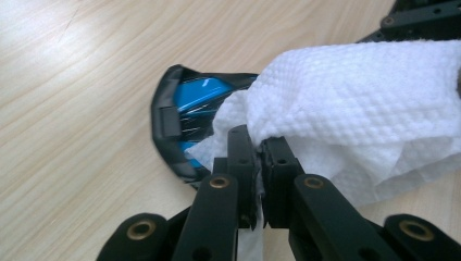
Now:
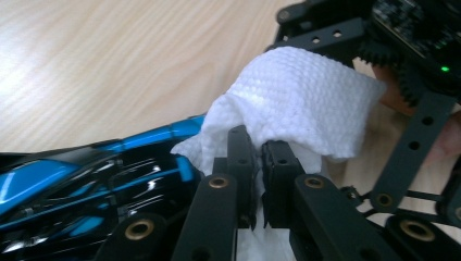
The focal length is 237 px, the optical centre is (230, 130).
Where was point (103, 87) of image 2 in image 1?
[227, 39]
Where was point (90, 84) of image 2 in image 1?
[216, 36]
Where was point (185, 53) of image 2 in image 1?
[290, 21]
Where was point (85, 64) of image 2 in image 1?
[210, 20]
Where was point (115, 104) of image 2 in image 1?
[237, 54]
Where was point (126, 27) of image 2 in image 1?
out of view
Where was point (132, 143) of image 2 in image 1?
moved
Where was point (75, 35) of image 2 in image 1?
out of view
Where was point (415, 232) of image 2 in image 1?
on the gripper
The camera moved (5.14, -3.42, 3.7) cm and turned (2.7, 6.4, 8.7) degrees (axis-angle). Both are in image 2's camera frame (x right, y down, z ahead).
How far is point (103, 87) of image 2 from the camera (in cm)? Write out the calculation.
Match in image 1: (227, 39)
Lens distortion: small
Corrected for the turn = (227, 39) rotated by (-2.7, -6.4, -8.7) degrees = (188, 54)
Parallax in x = 188 − 103 = 85 px
Pixels from centre = 188 − 230 = -42 px
Depth = (focal length × move right − pixels from centre × move ahead) / parallax = (237 × 5.14 − (-42) × 3.7) / 85 = (1218.18 − (-155.4)) / 85 = 1373.58 / 85 = 16.2 cm
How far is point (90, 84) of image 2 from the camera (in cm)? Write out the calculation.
Match in image 1: (216, 36)
Lens distortion: small
Corrected for the turn = (216, 36) rotated by (-2.7, -6.4, -8.7) degrees = (176, 52)
Parallax in x = 176 − 90 = 86 px
Pixels from centre = 176 − 230 = -54 px
Depth = (focal length × move right − pixels from centre × move ahead) / parallax = (237 × 5.14 − (-54) × 3.7) / 86 = (1218.18 − (-199.8)) / 86 = 1417.98 / 86 = 16.5 cm
